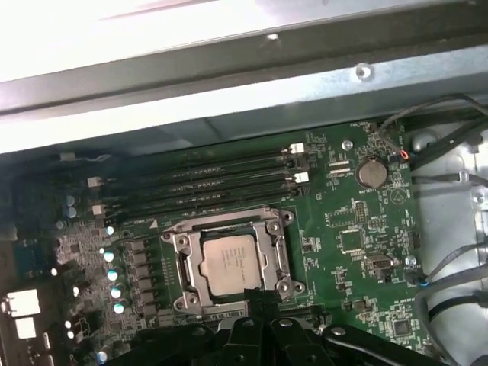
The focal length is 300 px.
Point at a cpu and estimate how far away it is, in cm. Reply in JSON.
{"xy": [230, 266], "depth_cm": 22.8}
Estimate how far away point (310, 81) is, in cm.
8.1
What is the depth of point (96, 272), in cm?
24.0
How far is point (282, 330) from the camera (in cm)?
10.9
